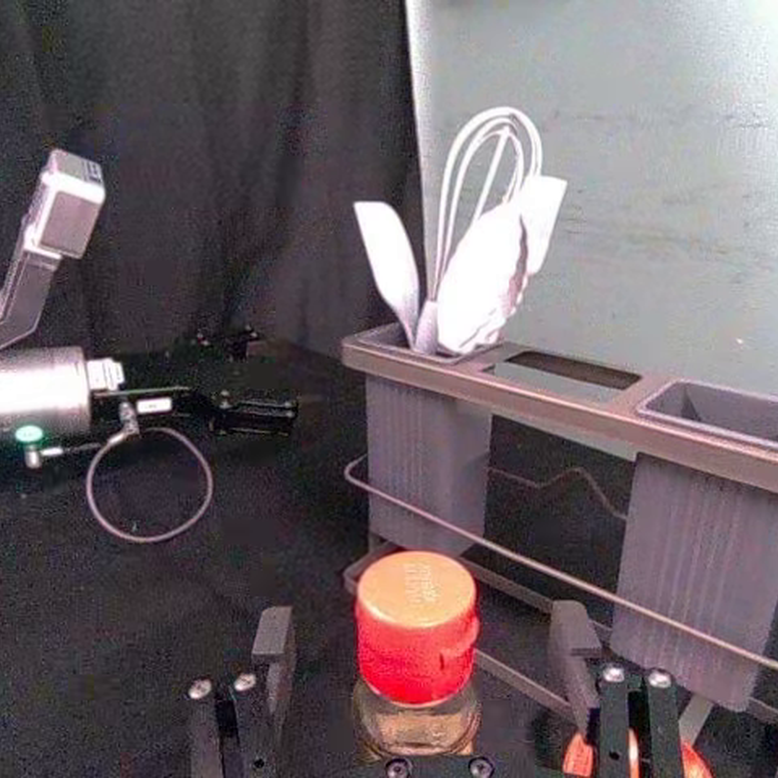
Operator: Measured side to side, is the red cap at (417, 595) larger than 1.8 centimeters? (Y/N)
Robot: Y.
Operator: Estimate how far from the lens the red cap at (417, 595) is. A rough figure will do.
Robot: Approx. 16 centimeters.
